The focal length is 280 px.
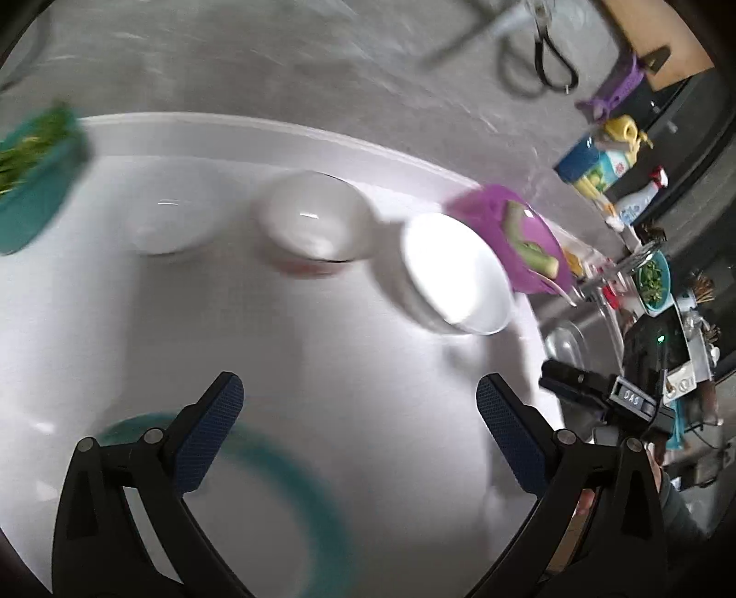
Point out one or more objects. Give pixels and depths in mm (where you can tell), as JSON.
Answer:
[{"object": "flowered bowl", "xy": [318, 226], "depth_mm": 310}, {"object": "white counter", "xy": [321, 368], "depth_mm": 237}, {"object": "green tub", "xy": [36, 183]}]

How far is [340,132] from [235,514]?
0.388 m

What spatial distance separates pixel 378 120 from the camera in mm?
285

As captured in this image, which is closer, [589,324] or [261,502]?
[261,502]

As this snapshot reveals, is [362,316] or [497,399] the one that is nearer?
[497,399]

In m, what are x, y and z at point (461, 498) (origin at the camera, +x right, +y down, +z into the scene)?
(0.101, 0.199, 0.226)

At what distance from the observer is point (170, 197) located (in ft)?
0.802

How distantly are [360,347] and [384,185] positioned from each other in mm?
232

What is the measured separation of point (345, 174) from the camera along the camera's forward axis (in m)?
0.341

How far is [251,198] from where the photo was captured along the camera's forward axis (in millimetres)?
289

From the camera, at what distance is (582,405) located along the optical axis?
0.178 metres

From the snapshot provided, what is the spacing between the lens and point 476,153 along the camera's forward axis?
0.342 meters

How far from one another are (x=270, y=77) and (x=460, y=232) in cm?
29.9

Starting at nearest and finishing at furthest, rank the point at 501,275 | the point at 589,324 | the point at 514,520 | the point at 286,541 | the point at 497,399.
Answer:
1. the point at 497,399
2. the point at 286,541
3. the point at 514,520
4. the point at 501,275
5. the point at 589,324

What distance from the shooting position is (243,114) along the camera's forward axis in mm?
243

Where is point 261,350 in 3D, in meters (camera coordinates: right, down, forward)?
(-0.083, 0.039, 0.221)

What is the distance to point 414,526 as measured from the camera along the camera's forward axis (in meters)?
0.195

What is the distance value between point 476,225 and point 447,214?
0.059m
